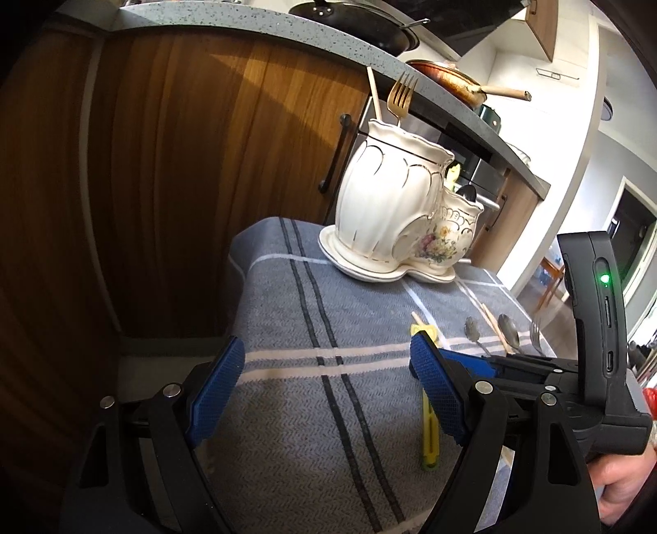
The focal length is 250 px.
sensor-to-gold fork located at column 400, row 96 distance ... 21.9 cm
the surface at column 426, row 199 z distance from camera ... 19.5 cm
camera-to-surface at column 409, row 466 distance ... 11.3 cm
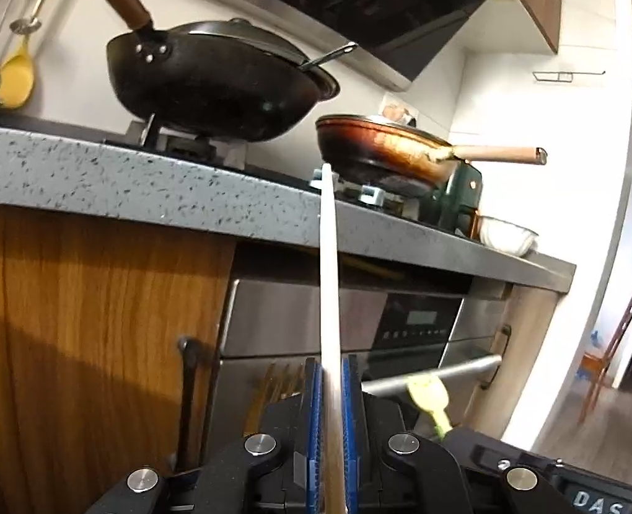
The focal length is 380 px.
sensor-to-surface at column 539, row 256 distance ... 100.9 cm
the surface at column 600, row 338 z distance from camera ... 267.1 cm
camera-to-surface at column 250, row 408 distance ... 36.0 cm
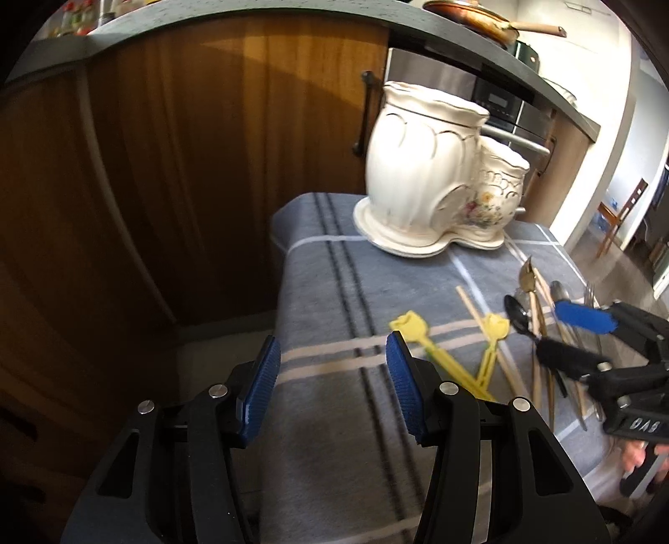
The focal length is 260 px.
sensor-to-surface at column 287, row 421 distance ... 13.6 cm
the cream ceramic double utensil holder located at column 435, row 184 z distance from camera ... 16.7 cm
camera-to-grey striped cloth located at column 334, row 293 distance ... 20.7 cm
